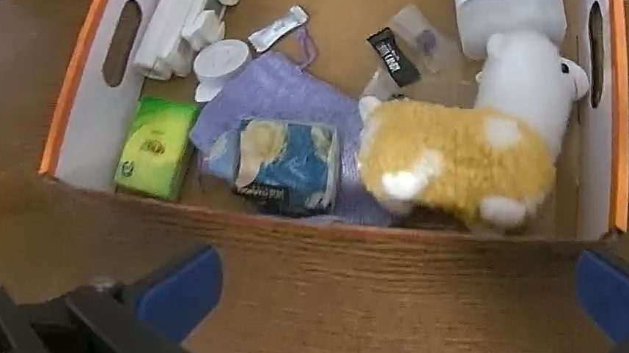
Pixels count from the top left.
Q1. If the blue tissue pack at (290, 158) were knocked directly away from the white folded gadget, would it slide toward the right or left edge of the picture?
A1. right

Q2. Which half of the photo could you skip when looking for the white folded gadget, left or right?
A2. right

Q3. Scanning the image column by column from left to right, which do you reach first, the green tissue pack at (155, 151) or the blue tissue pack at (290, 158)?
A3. the green tissue pack

